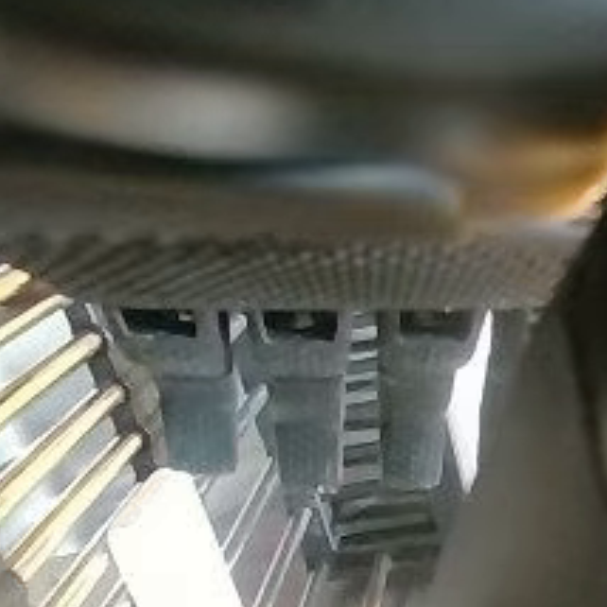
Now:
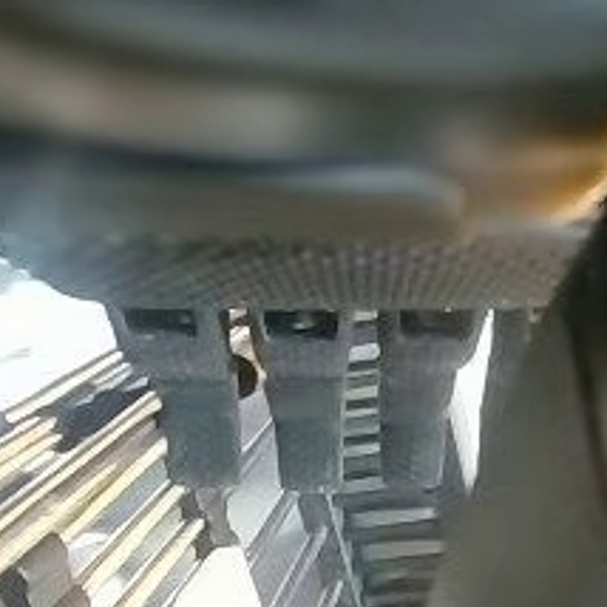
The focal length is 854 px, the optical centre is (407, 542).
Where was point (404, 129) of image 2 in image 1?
on the gripper
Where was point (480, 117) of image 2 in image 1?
on the gripper
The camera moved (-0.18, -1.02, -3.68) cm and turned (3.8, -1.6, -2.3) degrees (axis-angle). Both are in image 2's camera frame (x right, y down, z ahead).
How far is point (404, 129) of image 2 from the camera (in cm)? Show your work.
Same point in image 1: it moves with the camera, so can't triangulate
Depth: about 5.0 cm
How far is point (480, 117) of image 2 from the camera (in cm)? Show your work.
Same point in image 1: it moves with the camera, so can't triangulate
Depth: about 4.9 cm
